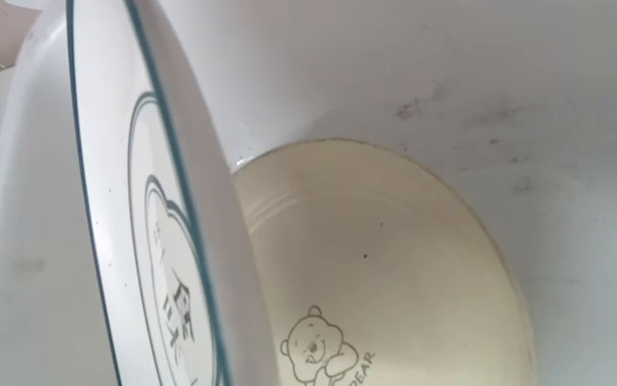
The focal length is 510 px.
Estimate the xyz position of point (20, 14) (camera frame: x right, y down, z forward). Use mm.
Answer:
(-301, -173, 518)

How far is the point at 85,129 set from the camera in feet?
0.600

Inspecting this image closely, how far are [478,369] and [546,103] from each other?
5.13 inches

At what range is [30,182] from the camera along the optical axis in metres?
0.243

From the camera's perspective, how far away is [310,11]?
0.228 m

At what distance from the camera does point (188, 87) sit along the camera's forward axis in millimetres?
75

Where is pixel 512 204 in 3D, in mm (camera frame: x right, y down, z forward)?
(100, 5, 255)

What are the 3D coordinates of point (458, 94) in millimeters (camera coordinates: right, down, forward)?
(78, -48, 271)

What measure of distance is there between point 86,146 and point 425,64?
0.530ft

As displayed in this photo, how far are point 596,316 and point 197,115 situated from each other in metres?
0.215

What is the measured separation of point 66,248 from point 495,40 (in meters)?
0.227

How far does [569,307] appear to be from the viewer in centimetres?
23.1

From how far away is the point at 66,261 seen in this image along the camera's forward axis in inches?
9.91

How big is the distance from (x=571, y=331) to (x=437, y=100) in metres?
0.124

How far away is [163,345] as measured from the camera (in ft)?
0.582

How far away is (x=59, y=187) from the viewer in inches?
9.96

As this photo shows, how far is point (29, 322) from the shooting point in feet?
0.767
